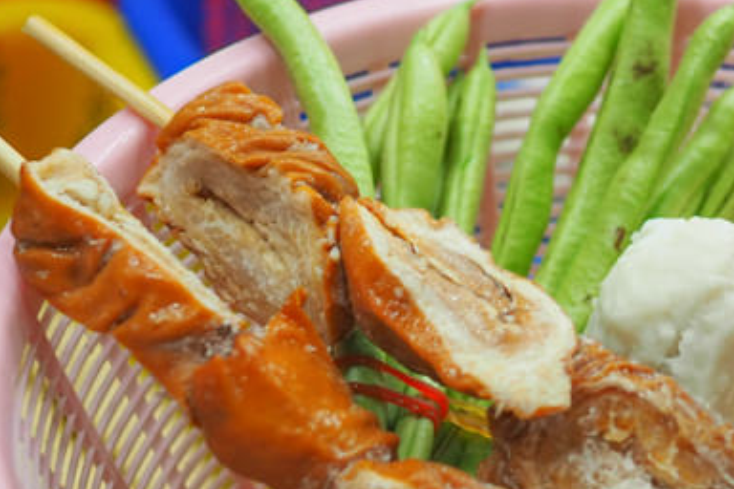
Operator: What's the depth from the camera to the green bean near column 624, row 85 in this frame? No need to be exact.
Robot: I'd say 524mm.
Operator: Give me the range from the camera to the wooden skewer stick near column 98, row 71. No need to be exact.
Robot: About 498mm from the camera.
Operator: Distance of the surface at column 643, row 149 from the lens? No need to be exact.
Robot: Estimated at 519mm.
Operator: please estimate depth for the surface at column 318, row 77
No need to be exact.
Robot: 511mm.
